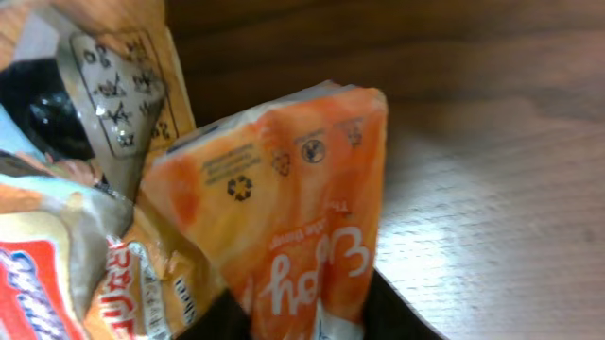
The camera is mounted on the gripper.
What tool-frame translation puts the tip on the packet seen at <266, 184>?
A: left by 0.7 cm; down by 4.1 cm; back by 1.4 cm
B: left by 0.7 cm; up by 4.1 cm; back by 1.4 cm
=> B: left by 0.7 cm; up by 4.1 cm; back by 1.4 cm
